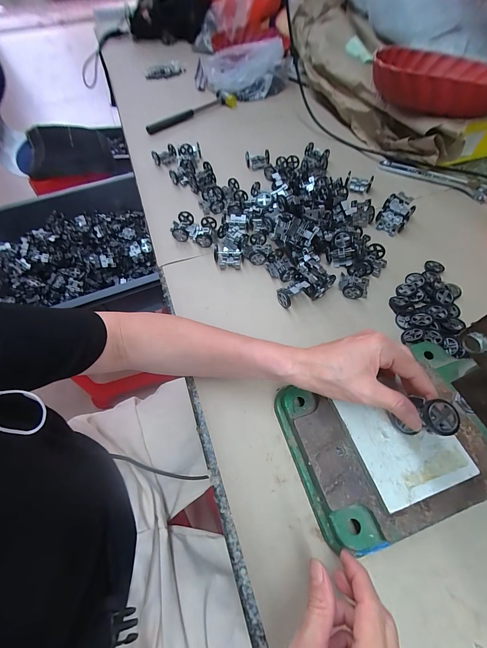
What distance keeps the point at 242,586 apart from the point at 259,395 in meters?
0.175

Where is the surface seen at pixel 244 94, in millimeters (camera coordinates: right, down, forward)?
(3, -622, 735)

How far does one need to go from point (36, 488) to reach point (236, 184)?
21.67 inches

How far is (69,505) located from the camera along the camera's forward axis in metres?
0.326

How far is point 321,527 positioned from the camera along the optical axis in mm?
260

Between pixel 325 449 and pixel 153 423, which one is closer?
pixel 325 449

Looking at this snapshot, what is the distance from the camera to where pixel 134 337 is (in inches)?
11.83

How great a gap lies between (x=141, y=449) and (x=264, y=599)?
0.860ft

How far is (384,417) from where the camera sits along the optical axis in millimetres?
268

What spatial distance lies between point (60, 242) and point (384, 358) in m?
0.794

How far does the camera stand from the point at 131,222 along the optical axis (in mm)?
772

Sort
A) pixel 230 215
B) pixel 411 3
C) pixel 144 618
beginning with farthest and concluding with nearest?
pixel 411 3
pixel 230 215
pixel 144 618

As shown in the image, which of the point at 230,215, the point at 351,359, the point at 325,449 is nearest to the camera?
the point at 351,359

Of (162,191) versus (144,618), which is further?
(162,191)

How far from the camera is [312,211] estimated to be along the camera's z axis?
425mm

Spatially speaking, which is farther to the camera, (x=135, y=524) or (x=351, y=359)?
(x=135, y=524)

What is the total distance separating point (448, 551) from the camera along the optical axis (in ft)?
0.832

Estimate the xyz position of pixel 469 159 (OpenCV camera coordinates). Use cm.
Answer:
(46.3, -33.7, 55.6)

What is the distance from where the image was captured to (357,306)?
39.8 cm

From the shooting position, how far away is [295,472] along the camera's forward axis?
0.294 meters

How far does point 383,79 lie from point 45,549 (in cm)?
82.8

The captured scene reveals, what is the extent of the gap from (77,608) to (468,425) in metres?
0.436

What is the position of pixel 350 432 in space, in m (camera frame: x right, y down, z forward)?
(0.104, 0.106, 0.263)
